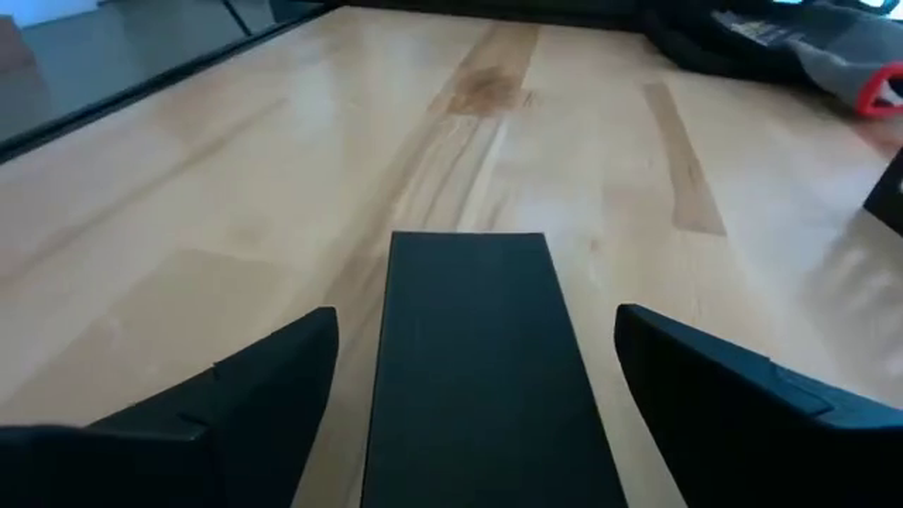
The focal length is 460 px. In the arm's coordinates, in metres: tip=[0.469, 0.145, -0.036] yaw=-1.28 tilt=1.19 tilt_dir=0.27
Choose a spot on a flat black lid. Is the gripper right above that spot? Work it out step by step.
Flat black lid: at (473, 369)
Spot straight below the gripper: (495, 331)
Gap right in the picture: about -0.006 m
Gap up in the picture: about -0.012 m
Picture right, in the arm's axes = (cos(yaw), sin(yaw)) = (cos(-1.28), sin(-1.28)) = (0.287, -0.958)
Picture up, in the arm's axes = (-sin(yaw), cos(yaw)) = (0.958, 0.287)
Move = gap right * picture right + gap up * picture up = -0.006 * (0.287, -0.958) + (-0.012) * (0.958, 0.287) = (-0.013, 0.002) m
New position = tip + move = (0.469, 0.145) + (-0.013, 0.002) = (0.456, 0.147) m
Length of the move = sqrt((-0.013)^2 + 0.002^2) = 0.013 m
Lined up (within 0.02 m)? 0.013 < 0.02, so yes
